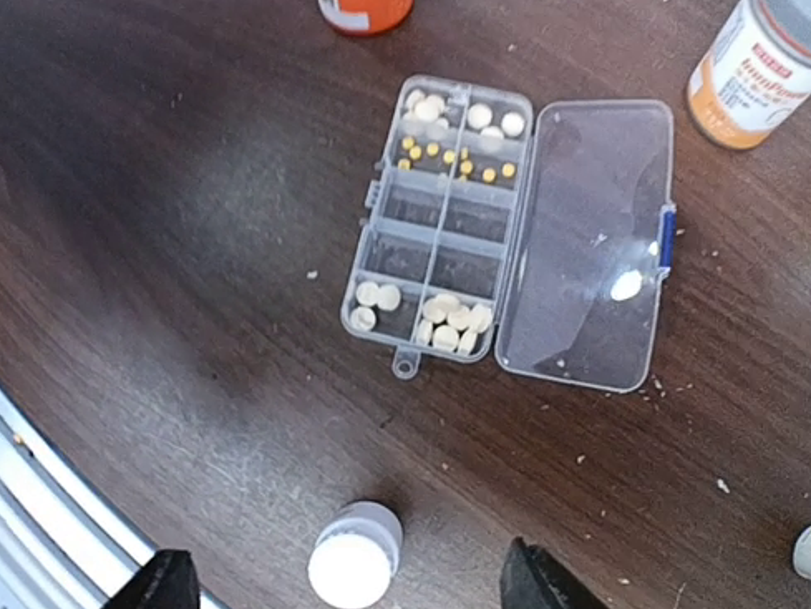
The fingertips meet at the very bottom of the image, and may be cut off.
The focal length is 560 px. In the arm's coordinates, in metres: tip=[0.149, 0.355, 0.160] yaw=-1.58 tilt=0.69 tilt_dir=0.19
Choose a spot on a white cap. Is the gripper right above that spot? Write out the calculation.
White cap: at (359, 546)
Going straight down, the gripper lands at: (403, 488)
Offset right in the image ≈ -0.011 m
Offset up in the image ≈ -0.014 m
Image right, in the arm's axes = (cos(yaw), sin(yaw)) = (cos(-1.58), sin(-1.58)) = (-0.009, -1.000)
Image up, in the arm's axes = (-sin(yaw), cos(yaw)) = (1.000, -0.009)
Move = offset right × image right + offset up × image up = -0.011 × (-0.009, -1.000) + (-0.014) × (1.000, -0.009) = (-0.014, 0.011) m
Goal = tip + move = (0.149, 0.355) + (-0.014, 0.011) = (0.135, 0.366) m
Distance to move = √((-0.014)² + 0.011²) = 0.018 m
Lined up (within 0.02 m)? 0.018 < 0.02, so yes
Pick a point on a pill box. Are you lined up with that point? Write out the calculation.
Pill box: at (558, 239)
Going straight down, the gripper lands at: (403, 488)
Offset right in the image ≈ 0.073 m
Offset up in the image ≈ 0.105 m
Image right, in the arm's axes = (cos(yaw), sin(yaw)) = (cos(-1.58), sin(-1.58)) = (-0.009, -1.000)
Image up, in the arm's axes = (-sin(yaw), cos(yaw)) = (1.000, -0.009)
Move = offset right × image right + offset up × image up = 0.073 × (-0.009, -1.000) + 0.105 × (1.000, -0.009) = (0.104, -0.074) m
Goal = tip + move = (0.149, 0.355) + (0.104, -0.074) = (0.253, 0.281) m
Distance to move = √(0.104² + (-0.074)²) = 0.128 m
Lined up (within 0.02 m)? 0.128 ≥ 0.02, so no
